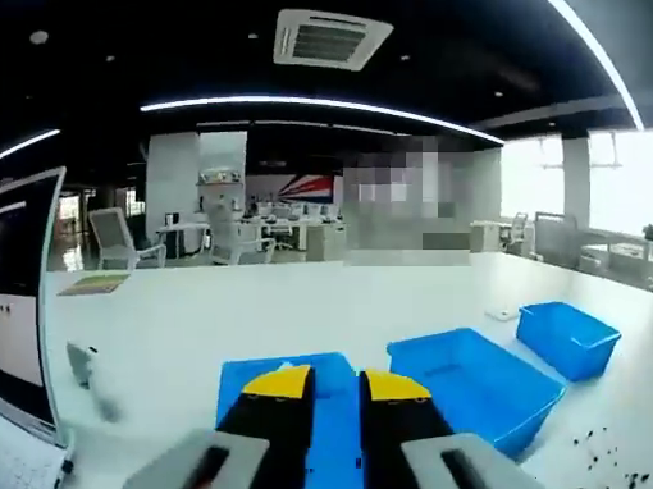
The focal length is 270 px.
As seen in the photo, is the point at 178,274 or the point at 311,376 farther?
the point at 178,274

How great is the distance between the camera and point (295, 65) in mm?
2561

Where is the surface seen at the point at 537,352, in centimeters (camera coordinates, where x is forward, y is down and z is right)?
(28.9, 16.2, 31.7)

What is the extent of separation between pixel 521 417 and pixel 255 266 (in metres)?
0.831

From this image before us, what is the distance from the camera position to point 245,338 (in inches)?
15.32

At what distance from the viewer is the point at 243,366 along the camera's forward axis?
236mm

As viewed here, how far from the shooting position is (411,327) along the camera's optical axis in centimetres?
43.4

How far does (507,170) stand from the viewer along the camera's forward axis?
4.427 meters

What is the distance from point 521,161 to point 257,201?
520.6 cm

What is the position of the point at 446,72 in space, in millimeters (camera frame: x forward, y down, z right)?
(2499, -2062, 1419)

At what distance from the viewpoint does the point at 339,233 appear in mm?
3133

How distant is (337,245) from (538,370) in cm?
294.4

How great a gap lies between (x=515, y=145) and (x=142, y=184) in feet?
23.221

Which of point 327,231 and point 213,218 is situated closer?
point 213,218

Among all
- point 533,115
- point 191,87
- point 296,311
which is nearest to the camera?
point 296,311

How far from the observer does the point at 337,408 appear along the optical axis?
239 millimetres

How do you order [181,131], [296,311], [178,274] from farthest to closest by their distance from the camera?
[181,131] > [178,274] > [296,311]

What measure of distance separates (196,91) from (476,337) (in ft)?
12.646

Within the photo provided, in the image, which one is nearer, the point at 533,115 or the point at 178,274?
the point at 178,274

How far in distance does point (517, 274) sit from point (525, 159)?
4910 mm

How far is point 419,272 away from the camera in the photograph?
821mm

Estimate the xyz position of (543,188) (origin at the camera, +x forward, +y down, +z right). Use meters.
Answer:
(3.685, -1.042, 3.980)

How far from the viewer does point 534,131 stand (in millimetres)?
3551
